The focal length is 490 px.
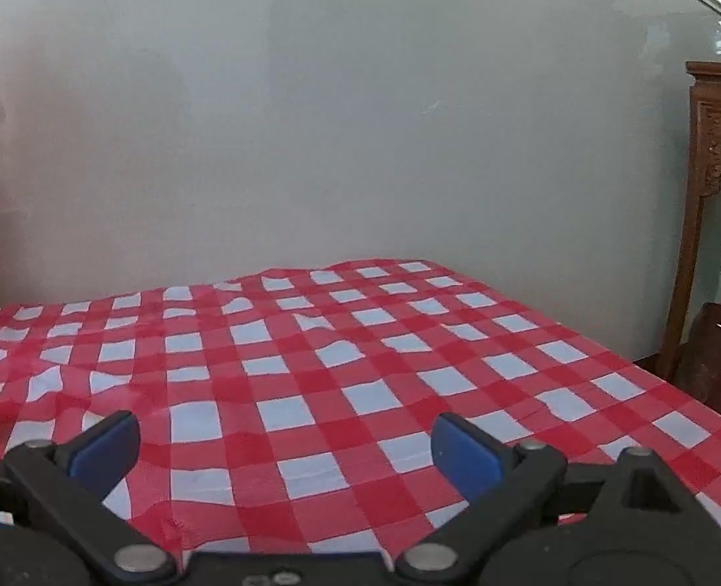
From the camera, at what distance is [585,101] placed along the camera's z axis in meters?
0.682

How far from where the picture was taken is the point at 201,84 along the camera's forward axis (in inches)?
19.04

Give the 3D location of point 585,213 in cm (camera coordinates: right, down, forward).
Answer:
(37.1, -12.8, 73.8)

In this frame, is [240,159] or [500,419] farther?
[240,159]

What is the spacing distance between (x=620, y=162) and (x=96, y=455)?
0.867 m

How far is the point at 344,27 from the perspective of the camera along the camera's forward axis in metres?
0.522

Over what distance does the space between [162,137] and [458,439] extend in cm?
48.1

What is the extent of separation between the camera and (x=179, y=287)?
1.658ft

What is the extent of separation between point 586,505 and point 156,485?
7.80 inches

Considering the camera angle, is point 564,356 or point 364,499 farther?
point 564,356

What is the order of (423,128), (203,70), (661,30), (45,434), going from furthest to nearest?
(661,30) → (423,128) → (203,70) → (45,434)

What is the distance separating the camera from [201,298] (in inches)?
18.69

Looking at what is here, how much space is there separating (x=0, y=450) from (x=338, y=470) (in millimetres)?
202

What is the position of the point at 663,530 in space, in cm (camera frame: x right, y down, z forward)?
(4.8, 3.5, 5.9)

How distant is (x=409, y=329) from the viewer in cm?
41.3

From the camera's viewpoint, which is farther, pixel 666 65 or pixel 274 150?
pixel 666 65

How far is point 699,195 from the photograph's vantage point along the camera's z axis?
67.1 centimetres

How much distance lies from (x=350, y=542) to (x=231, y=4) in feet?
1.730

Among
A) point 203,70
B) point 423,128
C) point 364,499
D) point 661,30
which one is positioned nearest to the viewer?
point 364,499

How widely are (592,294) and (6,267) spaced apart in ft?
2.867

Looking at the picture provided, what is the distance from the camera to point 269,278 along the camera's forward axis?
0.538 meters

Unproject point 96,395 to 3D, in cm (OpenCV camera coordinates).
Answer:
(-17.2, 6.8, 28.6)

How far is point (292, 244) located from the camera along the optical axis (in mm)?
573
